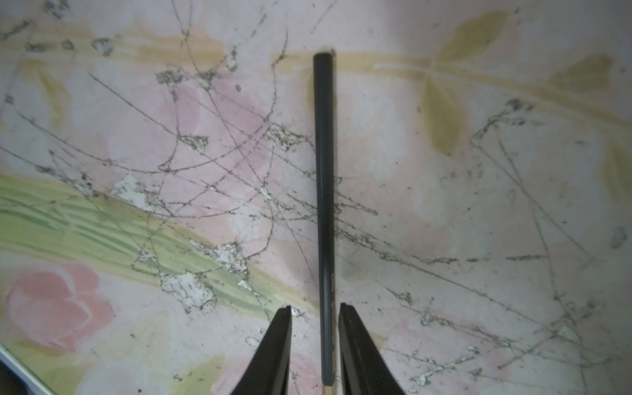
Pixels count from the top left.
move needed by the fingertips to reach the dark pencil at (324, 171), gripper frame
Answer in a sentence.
Your fingertips get to the dark pencil at (324, 171) if you move the hand 0.4 centimetres to the right, 5.4 centimetres up and 2.4 centimetres forward.

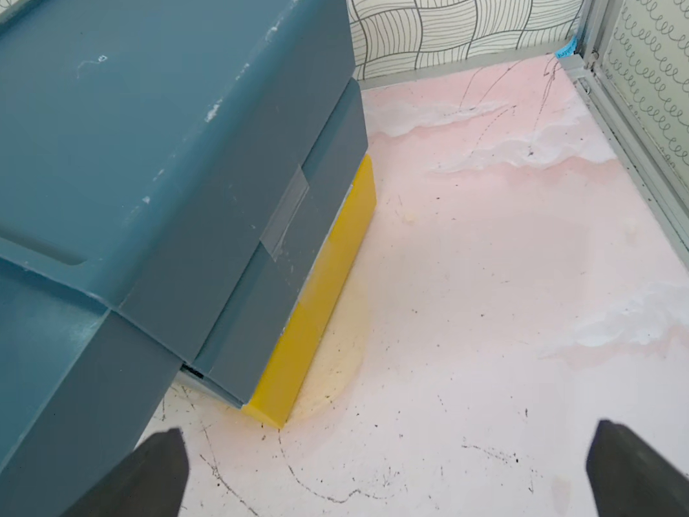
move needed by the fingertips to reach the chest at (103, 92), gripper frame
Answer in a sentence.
Your fingertips get to the chest at (103, 92) if you move the hand 13.5 centimetres to the left, 3.9 centimetres up and 14.4 centimetres forward.

